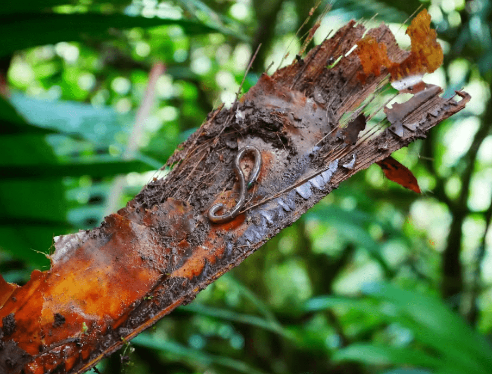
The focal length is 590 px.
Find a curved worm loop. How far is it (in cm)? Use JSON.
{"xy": [241, 185], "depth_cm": 32.1}
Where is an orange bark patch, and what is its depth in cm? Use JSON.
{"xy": [412, 62], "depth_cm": 33.9}
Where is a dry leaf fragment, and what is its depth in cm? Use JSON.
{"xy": [399, 173], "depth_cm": 33.9}
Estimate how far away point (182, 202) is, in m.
0.32
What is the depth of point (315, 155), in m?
0.33
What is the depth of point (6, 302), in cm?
28.0
